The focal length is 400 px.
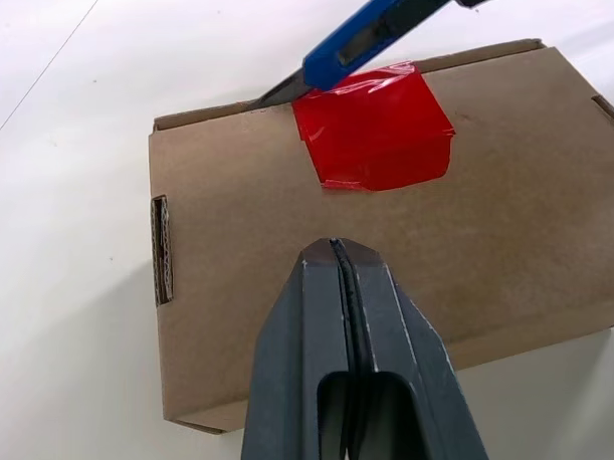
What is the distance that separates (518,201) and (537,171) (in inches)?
0.44

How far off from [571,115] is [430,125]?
4.5 centimetres

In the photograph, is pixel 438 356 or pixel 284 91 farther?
pixel 284 91

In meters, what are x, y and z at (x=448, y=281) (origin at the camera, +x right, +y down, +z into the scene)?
(0.037, 0.013, 0.103)

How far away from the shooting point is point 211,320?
0.330 feet

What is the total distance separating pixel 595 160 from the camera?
11.5cm

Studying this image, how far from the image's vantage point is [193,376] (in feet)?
0.30

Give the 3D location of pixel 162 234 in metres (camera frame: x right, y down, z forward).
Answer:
(-0.043, 0.001, 0.117)

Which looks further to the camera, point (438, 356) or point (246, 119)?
point (246, 119)

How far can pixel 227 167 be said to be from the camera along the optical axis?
130 millimetres

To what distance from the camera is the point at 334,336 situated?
6.0 cm

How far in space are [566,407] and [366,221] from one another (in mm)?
100

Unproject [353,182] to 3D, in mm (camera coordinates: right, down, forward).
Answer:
(14, -15, 122)

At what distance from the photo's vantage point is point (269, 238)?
114mm

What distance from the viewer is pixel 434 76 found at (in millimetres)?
139

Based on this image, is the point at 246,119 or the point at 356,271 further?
the point at 246,119

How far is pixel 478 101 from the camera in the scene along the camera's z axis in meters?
0.13

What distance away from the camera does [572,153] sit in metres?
0.12

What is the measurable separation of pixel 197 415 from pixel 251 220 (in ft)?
0.18

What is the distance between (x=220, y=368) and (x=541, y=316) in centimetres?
7.9

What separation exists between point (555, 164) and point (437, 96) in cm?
4.2
